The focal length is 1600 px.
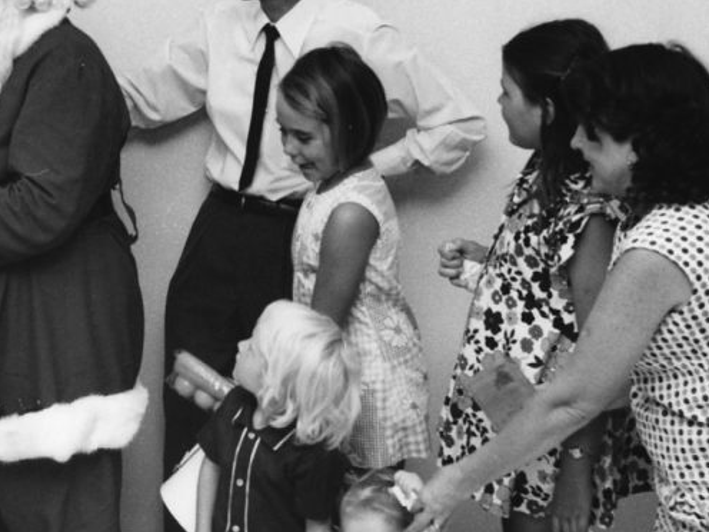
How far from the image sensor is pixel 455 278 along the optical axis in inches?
144

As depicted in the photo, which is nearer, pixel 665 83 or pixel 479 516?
pixel 665 83

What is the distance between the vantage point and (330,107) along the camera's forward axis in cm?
345

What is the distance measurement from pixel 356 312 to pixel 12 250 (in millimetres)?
781

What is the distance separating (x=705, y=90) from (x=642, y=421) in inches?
24.2

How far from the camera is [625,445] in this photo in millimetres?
3468

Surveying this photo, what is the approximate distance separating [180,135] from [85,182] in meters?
0.94

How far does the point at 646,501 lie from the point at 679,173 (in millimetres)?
1788

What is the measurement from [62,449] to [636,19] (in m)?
1.78

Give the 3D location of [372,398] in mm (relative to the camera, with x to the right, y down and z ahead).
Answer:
(40, 301, 3641)

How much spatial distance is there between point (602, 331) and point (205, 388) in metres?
1.05

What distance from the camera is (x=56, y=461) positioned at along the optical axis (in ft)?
12.2

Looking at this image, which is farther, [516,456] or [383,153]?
[383,153]

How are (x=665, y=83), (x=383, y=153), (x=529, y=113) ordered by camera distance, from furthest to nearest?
(x=383, y=153)
(x=529, y=113)
(x=665, y=83)

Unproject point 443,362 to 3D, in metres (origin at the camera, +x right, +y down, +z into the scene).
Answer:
(0.24, 0.27, 4.41)

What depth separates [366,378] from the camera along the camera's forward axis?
143 inches

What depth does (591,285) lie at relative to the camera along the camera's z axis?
10.4ft

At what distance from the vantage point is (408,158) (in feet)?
13.4

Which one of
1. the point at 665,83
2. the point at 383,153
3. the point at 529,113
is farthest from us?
the point at 383,153

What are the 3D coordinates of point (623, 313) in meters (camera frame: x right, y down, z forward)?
(0.45, 0.08, 2.73)

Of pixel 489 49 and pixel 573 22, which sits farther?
pixel 489 49

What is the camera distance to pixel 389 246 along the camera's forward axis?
3.61m

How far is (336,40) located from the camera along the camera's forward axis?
4.01 m
